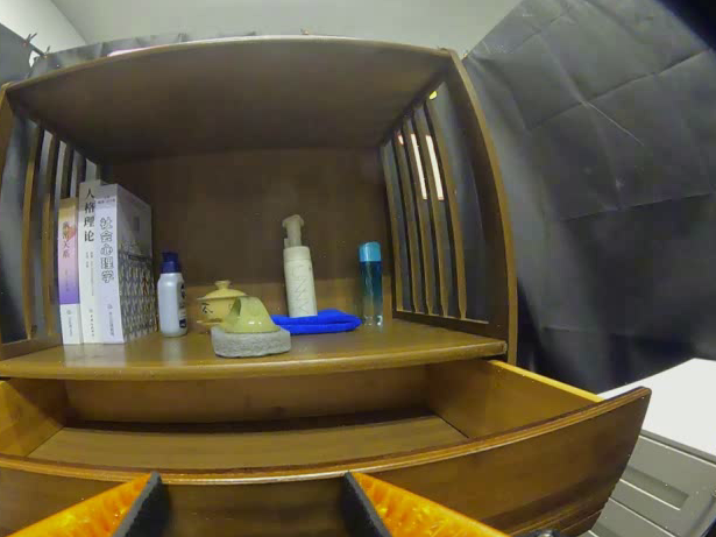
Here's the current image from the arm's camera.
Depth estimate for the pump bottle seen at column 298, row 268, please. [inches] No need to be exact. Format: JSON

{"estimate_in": 22}

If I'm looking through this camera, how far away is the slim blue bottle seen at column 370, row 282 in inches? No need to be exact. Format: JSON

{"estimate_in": 23}

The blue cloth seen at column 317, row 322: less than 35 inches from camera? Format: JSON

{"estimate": true}

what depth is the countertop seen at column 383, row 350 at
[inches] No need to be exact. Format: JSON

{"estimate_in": 14}

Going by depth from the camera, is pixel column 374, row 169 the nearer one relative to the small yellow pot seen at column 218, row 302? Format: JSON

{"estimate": false}

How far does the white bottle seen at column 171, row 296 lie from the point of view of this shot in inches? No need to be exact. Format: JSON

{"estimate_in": 19}

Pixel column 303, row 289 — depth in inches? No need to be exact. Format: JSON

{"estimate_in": 22}

